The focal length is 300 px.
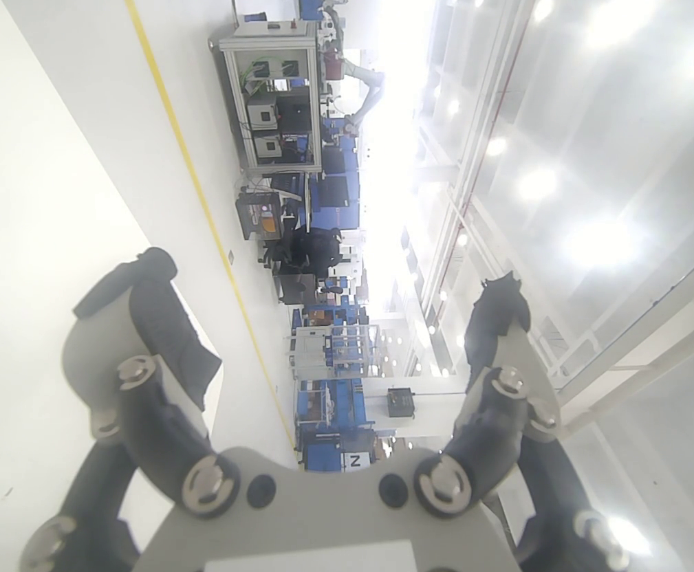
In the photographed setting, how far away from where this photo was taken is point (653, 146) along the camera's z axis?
9.971ft

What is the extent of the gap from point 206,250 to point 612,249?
4.346 m

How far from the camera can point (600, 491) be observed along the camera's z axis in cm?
458.8

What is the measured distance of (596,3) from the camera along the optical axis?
10.975 ft

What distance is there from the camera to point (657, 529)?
3.805 metres

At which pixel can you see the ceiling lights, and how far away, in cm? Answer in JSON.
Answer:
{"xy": [600, 240], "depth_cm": 373.8}

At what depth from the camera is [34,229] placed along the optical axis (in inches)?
13.01

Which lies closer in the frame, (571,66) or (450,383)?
(571,66)

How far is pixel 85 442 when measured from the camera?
405 mm

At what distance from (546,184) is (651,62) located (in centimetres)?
156.6

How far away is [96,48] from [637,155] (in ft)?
14.766

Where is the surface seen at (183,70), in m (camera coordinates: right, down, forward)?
(-1.166, -1.534, 2.057)

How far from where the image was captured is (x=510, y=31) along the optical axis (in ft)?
14.351

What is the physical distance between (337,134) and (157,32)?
2499mm

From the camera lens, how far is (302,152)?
360.4 centimetres

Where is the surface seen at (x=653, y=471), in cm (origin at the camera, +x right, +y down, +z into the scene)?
(371.9, 225.0, 400.7)

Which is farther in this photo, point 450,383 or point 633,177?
point 450,383

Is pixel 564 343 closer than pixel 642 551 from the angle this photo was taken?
No
